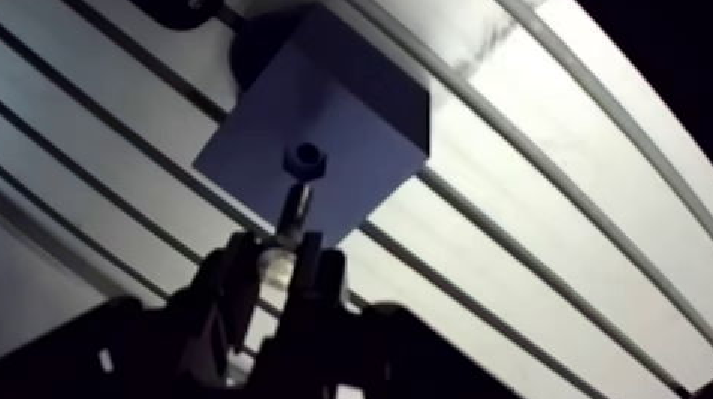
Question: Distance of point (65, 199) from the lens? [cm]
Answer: 35.8 cm

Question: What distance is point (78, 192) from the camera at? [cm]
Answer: 35.4 cm

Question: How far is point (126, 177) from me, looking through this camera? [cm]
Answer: 34.1 cm

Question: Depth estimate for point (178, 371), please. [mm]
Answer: 102 mm

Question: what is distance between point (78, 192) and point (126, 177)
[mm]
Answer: 45 mm

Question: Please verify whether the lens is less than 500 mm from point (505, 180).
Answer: yes

